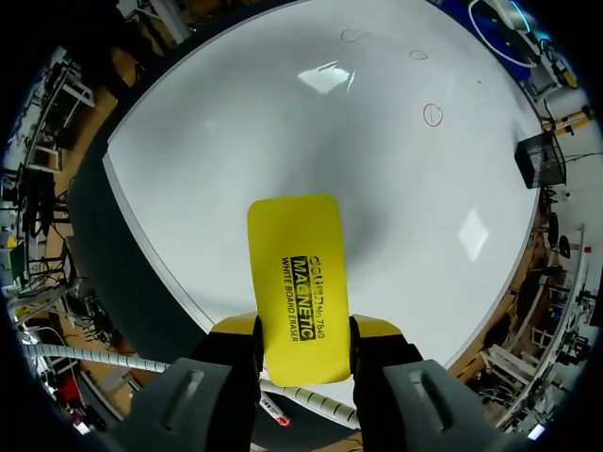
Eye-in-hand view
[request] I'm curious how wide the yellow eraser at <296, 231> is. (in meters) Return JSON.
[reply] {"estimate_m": 0.045}
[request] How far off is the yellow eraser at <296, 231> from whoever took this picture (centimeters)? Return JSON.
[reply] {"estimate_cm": 9.7}
